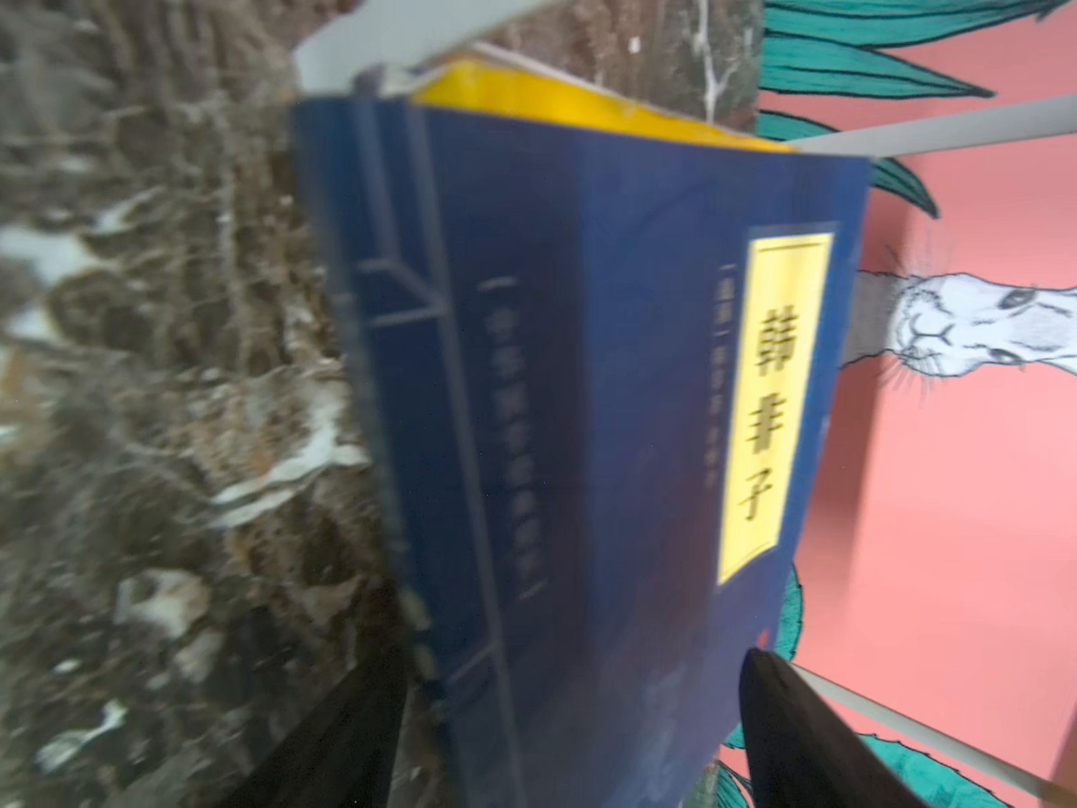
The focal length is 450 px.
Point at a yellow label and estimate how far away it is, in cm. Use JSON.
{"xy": [787, 259], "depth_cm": 11.0}
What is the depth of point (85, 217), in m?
0.081
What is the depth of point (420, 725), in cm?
16.0
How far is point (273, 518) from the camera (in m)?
0.112
